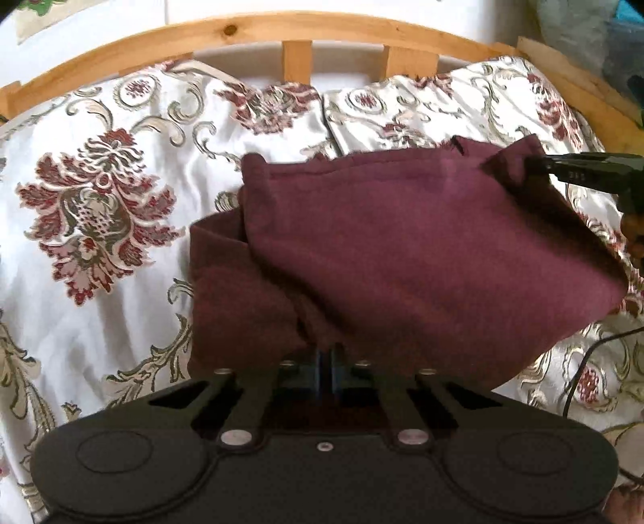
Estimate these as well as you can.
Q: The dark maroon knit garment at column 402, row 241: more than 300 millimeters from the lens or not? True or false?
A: false
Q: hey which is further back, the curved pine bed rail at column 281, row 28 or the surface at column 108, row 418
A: curved pine bed rail at column 281, row 28
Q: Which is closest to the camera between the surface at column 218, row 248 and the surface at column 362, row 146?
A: surface at column 218, row 248
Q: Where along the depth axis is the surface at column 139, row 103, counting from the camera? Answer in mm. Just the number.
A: 264
